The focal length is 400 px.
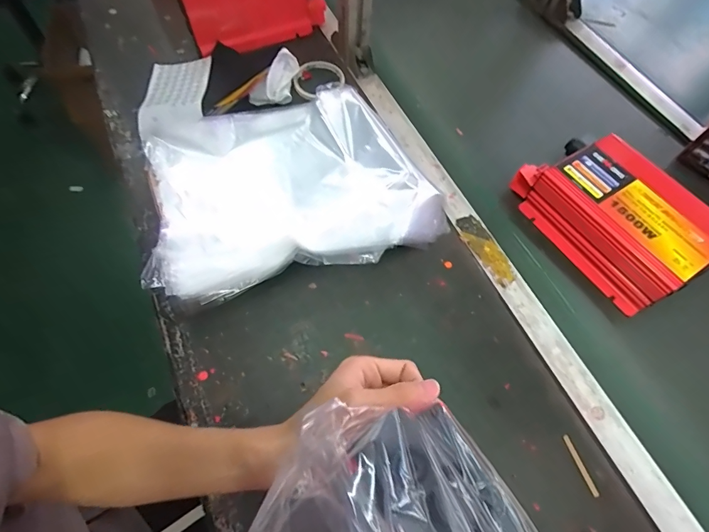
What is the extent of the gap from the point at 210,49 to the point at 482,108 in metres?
0.59

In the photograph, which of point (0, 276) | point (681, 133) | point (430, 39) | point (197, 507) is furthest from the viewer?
point (0, 276)

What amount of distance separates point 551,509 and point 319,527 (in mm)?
328

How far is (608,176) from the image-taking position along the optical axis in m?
0.52

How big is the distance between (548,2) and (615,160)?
46.7cm

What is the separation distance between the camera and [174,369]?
0.45 meters

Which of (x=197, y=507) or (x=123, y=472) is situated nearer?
(x=123, y=472)

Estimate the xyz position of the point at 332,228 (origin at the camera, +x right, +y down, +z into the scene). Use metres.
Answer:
(-0.027, -0.047, 0.501)

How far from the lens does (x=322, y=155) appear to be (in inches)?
22.76

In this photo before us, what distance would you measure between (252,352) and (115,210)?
1415 mm

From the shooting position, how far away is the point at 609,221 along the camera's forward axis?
49.4 cm

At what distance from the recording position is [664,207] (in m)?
0.50

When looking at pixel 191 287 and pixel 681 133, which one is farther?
pixel 681 133

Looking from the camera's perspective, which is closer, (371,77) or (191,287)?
(191,287)

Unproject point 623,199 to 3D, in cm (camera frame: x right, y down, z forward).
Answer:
(34.2, -8.4, 50.2)

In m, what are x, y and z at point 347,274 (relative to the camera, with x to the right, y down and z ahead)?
(-0.008, 0.011, 0.491)

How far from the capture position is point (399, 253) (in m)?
0.51

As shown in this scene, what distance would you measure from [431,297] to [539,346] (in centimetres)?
13.7

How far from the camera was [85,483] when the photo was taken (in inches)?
11.55

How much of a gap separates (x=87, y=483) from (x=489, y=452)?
1.238ft

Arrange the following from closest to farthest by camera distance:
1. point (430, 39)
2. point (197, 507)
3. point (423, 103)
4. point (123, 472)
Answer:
1. point (123, 472)
2. point (197, 507)
3. point (430, 39)
4. point (423, 103)

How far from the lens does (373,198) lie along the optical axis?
20.47 inches

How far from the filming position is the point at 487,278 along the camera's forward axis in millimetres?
514
